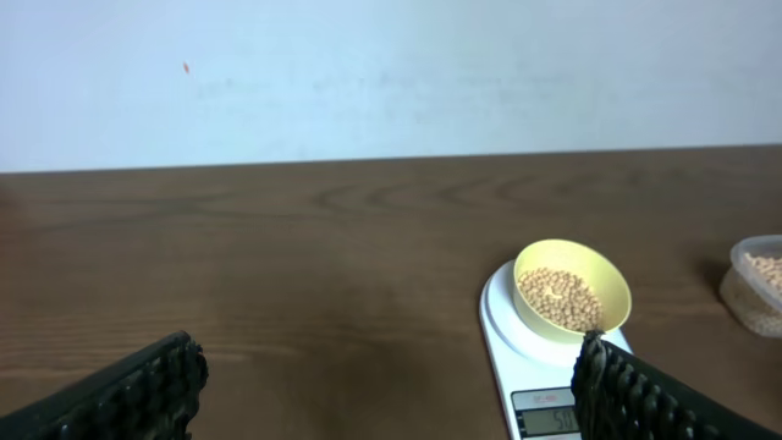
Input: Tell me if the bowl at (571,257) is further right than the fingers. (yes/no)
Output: Yes
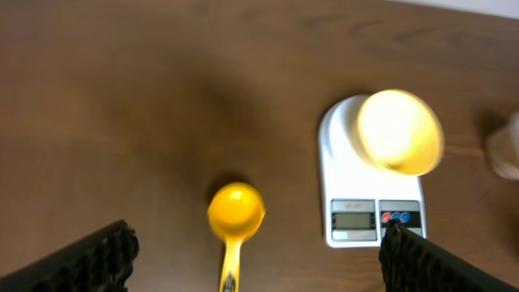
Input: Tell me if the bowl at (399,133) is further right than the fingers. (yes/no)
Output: Yes
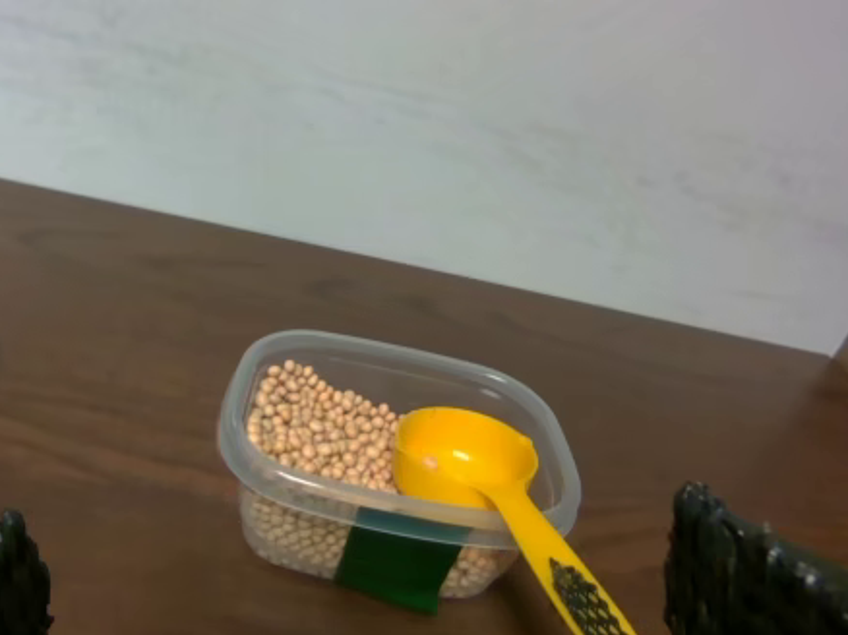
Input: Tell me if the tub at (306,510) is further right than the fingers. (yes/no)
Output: No
